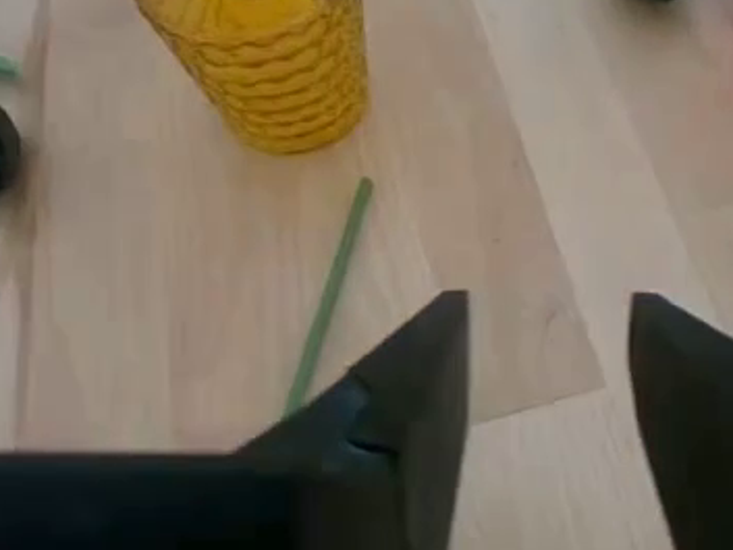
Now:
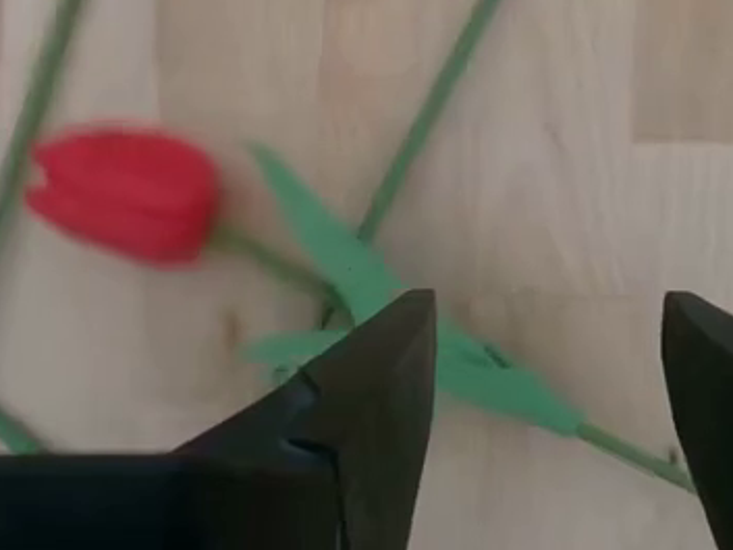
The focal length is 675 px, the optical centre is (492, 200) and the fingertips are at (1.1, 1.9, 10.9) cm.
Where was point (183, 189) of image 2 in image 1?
out of view
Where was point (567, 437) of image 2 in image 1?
out of view
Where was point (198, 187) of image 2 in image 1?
out of view
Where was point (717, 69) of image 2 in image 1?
[525, 340]
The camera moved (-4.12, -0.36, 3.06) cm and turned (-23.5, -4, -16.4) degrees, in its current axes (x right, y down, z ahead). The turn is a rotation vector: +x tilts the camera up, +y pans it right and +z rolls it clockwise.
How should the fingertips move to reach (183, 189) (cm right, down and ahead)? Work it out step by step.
In image 1: out of view, so can't triangulate
Estimated depth ≈ 17.4 cm
Right of the camera = (x - centre x) × depth / focal length = (183 - 492) × 17.4 / 675 = -8.0 cm
Down from the camera = (y - centre y) × depth / focal length = (189 - 200) × 17.4 / 675 = -0.3 cm
From the fingertips = (right, down, depth) - fingertips = (-8.0, -0.3, 17.4) - (1.1, 1.9, 10.9) = (-9.1, -2.2, 6.5) cm
Between the fingers? no
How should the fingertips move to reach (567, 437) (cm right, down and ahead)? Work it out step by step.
In image 1: out of view, so can't triangulate
Estimated depth ≈ 19.2 cm
Right of the camera = (x - centre x) × depth / focal length = (567 - 492) × 19.2 / 675 = 2.1 cm
Down from the camera = (y - centre y) × depth / focal length = (437 - 200) × 19.2 / 675 = 6.7 cm
From the fingertips = (right, down, depth) - fingertips = (2.1, 6.7, 19.2) - (1.1, 1.9, 10.9) = (1.0, 4.8, 8.3) cm
Between the fingers? no
